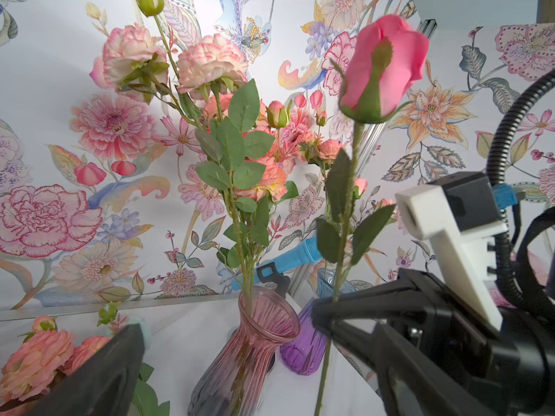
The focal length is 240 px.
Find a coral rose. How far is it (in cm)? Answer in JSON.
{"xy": [46, 352], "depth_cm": 26.8}
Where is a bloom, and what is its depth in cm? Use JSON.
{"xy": [34, 222], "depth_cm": 39.2}
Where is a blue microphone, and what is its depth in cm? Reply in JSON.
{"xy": [305, 253], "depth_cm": 48.5}
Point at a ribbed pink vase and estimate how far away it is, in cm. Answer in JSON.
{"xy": [227, 391], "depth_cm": 34.3}
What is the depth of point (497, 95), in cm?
60.7
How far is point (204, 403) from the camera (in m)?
0.352
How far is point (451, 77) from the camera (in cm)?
68.7
